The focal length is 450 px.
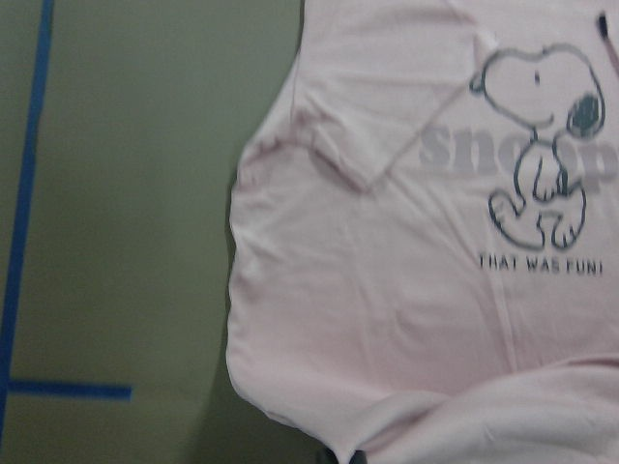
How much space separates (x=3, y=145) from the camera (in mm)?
338

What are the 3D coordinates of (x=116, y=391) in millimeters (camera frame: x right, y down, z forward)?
(-143, 116, 332)

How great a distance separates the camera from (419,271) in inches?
14.40

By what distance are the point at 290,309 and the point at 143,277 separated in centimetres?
11.5

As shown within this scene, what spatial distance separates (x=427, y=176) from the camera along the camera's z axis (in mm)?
376

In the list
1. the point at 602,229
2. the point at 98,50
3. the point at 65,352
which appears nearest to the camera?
the point at 65,352

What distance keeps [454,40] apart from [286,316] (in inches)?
10.85

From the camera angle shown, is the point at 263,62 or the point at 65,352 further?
the point at 263,62

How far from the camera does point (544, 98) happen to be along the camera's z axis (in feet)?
1.29

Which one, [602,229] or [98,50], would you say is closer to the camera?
[98,50]

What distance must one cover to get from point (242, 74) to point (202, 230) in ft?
0.43

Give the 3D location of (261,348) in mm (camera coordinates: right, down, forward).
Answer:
(-36, 86, 340)

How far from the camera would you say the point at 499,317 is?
0.37 meters

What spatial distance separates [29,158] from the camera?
13.41 inches

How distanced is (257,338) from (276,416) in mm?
62

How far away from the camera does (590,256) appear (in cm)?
38.8

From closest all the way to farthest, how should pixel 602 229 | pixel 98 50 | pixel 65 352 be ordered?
pixel 65 352 < pixel 98 50 < pixel 602 229

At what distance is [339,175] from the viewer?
365mm

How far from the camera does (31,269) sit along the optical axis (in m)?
0.33

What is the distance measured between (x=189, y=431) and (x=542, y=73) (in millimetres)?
417

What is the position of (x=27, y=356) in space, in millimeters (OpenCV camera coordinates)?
(-207, 89, 328)

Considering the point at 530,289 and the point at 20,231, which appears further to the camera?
the point at 530,289
